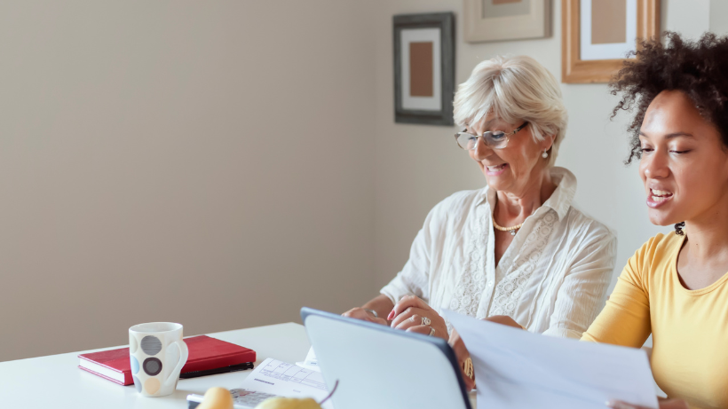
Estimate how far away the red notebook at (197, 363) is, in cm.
150.9
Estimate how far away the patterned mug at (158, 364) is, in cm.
135.4
